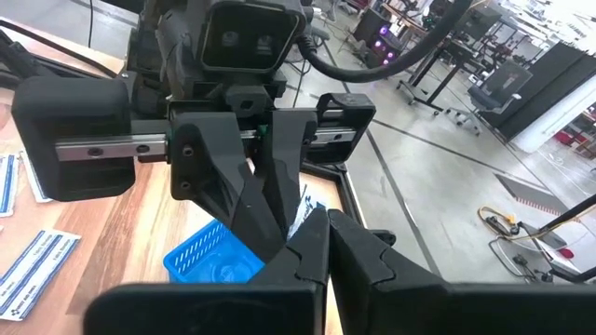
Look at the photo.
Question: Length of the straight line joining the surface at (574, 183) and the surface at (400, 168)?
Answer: They're about 360.7 centimeters apart.

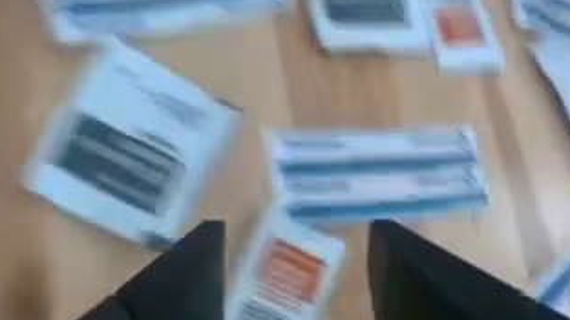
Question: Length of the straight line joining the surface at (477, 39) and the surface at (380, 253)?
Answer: They're about 18.4 centimeters apart.

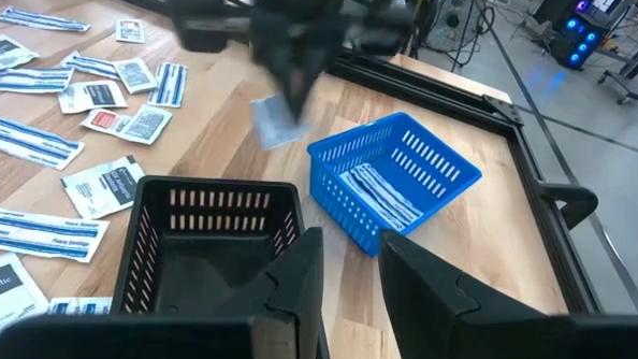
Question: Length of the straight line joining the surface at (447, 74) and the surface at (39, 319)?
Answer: They're about 71.4 centimeters apart.

